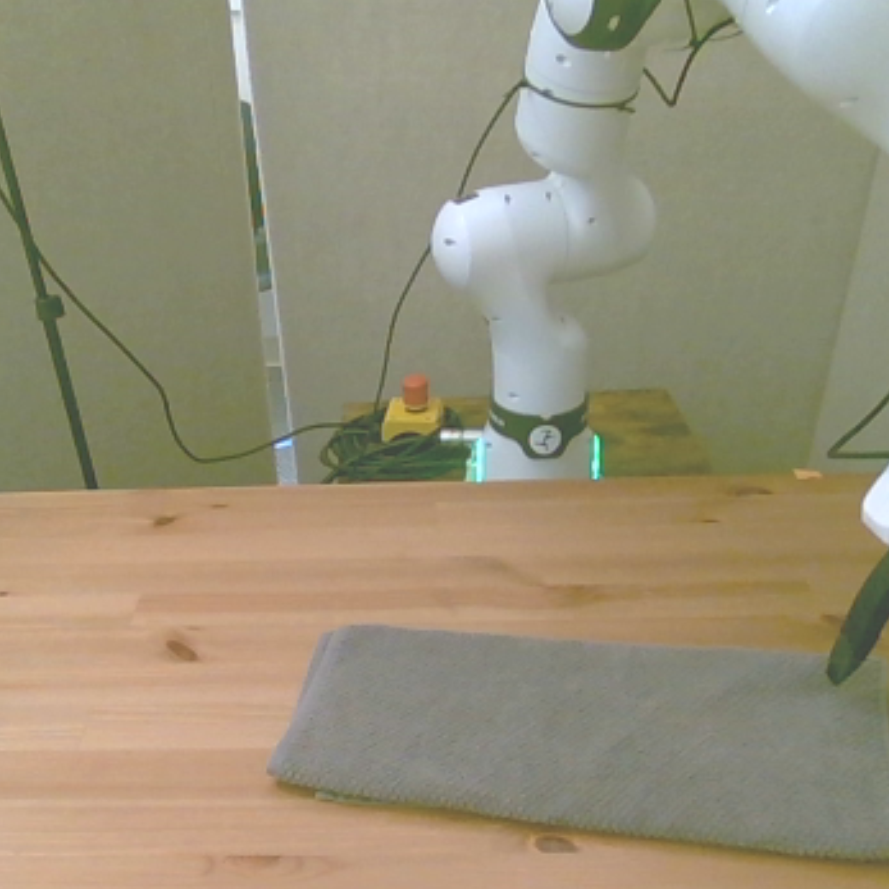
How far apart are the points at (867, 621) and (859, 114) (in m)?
0.35
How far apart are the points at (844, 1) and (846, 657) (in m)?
0.42
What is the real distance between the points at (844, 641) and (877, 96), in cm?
37.0
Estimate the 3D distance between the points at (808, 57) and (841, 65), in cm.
2.2
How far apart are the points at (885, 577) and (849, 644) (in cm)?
5.0
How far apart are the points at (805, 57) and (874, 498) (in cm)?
30.3
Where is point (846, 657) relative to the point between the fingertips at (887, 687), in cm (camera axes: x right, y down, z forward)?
-3.8, -2.3, -2.3
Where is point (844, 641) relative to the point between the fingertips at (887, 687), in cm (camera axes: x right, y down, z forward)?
-3.7, -3.2, -1.8
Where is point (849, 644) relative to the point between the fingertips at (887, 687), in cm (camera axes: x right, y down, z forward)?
-3.6, -3.1, -2.3
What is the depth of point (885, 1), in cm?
63.7
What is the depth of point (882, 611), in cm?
63.2
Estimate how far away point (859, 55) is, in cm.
65.9
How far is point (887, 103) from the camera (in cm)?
69.1
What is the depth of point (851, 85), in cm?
67.8
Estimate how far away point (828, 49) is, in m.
0.66
